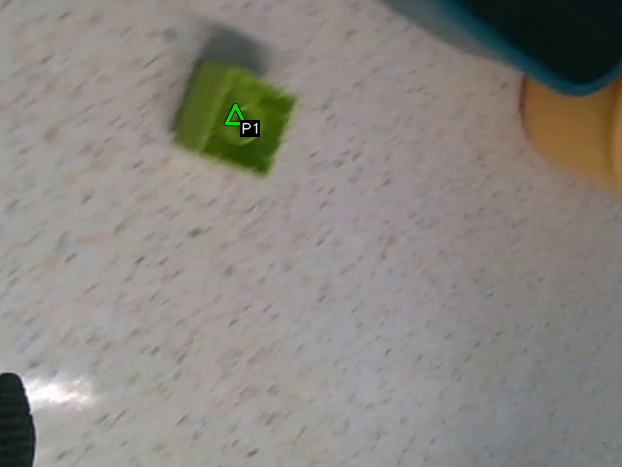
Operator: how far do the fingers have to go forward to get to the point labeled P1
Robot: 16.1 cm
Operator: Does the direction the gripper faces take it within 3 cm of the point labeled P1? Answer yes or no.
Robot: No
